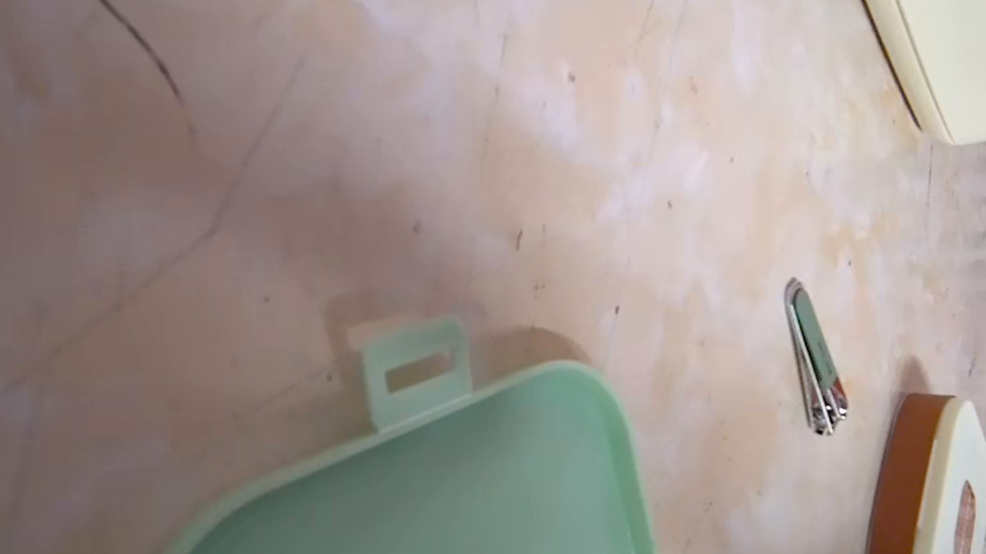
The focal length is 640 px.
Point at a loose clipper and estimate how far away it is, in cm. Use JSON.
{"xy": [816, 360], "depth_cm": 24.1}
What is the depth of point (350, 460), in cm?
10.5
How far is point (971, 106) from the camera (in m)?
0.29
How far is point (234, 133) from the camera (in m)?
0.09
